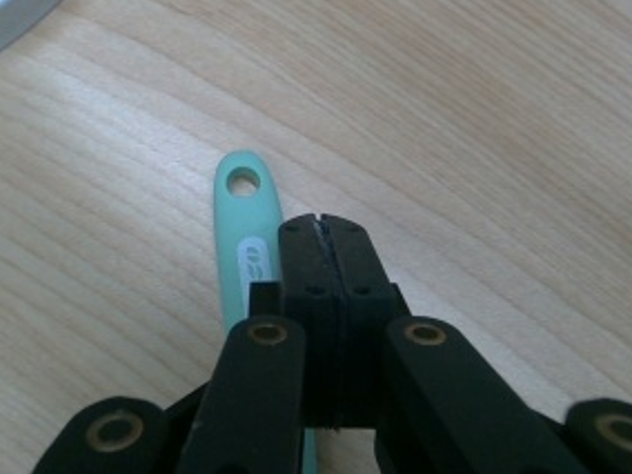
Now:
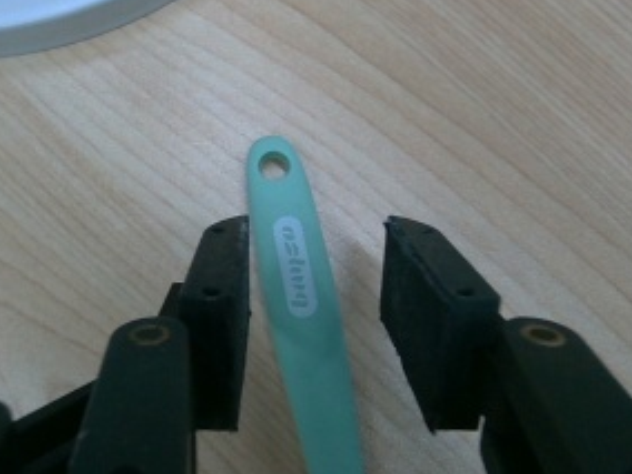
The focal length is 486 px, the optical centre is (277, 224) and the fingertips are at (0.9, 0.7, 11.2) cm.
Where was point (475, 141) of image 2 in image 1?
[336, 156]
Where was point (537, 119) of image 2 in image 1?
[400, 124]
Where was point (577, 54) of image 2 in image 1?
[436, 52]
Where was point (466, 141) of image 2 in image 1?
[327, 157]
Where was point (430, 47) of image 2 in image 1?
[281, 63]
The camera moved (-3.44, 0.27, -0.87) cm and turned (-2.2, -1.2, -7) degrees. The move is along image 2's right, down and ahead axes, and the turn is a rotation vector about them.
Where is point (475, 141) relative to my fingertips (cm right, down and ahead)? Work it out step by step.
Match in image 1: (336, 156)
Lens distortion: small
Without the rotation = (336, 156) rotated by (2.2, 1.2, 7) degrees = (356, 145)
Parallax in x = 356 − 475 = -119 px
Pixels from centre = 356 − 277 = 79 px
Depth = (focal length × move right − pixels from centre × move ahead) ÷ parallax = (486 × (-3.44) − 79 × (-0.87)) ÷ (-119) = (-1671.84 − (-68.73)) ÷ (-119) = -1603.11 ÷ (-119) = 13.5 cm
Right of the camera = (x − centre x) × depth ÷ focal length = (475 − 277) × 13.5 ÷ 486 = 5.5 cm
Down from the camera = (y − centre y) × depth ÷ focal length = (141 − 224) × 13.5 ÷ 486 = -2.3 cm
Offset = (right, down, depth) − fingertips = (5.5, -2.3, 13.5) − (0.9, 0.7, 11.2) = (4.6, -3.0, 2.3) cm
Would the fingertips close on that exact spot? no
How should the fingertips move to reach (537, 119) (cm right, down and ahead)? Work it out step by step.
Match in image 1: (400, 124)
Lens distortion: small
Without the rotation = (400, 124) rotated by (2.2, 1.2, 7) degrees = (425, 120)
Parallax in x = 425 − 537 = -112 px
Pixels from centre = 425 − 277 = 148 px
Depth = (focal length × move right − pixels from centre × move ahead) ÷ parallax = (486 × (-3.44) − 148 × (-0.87)) ÷ (-112) = (-1671.84 − (-128.76)) ÷ (-112) = -1543.08 ÷ (-112) = 13.8 cm
Right of the camera = (x − centre x) × depth ÷ focal length = (537 − 277) × 13.8 ÷ 486 = 7.4 cm
Down from the camera = (y − centre y) × depth ÷ focal length = (119 − 224) × 13.8 ÷ 486 = -3.0 cm
Offset = (right, down, depth) − fingertips = (7.4, -3.0, 13.8) − (0.9, 0.7, 11.2) = (6.5, -3.7, 2.6) cm
Would the fingertips close on that exact spot? no
